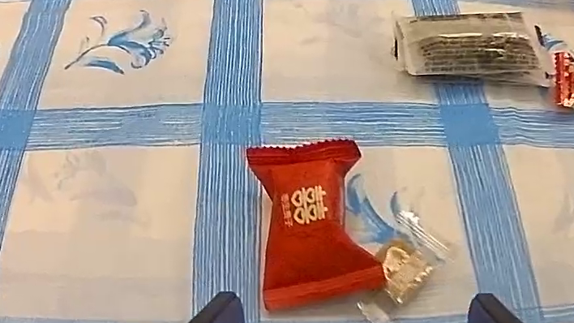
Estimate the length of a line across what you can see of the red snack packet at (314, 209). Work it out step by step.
Real span ~ 6.3 cm
Endpoints: (307, 145), (325, 298)
Span in the image = sqrt((325 - 307)**2 + (298 - 145)**2) = 154 px
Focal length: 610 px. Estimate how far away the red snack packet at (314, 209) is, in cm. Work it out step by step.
Depth = focal length * real span / span in the image = 610 * 6.3 / 154 = 25.0 cm
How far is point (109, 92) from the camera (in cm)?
29.3
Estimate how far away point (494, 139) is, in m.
0.303
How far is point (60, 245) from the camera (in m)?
0.238
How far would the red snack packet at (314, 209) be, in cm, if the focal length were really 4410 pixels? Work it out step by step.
Depth = focal length * real span / span in the image = 4410 * 6.3 / 154 = 180.4 cm
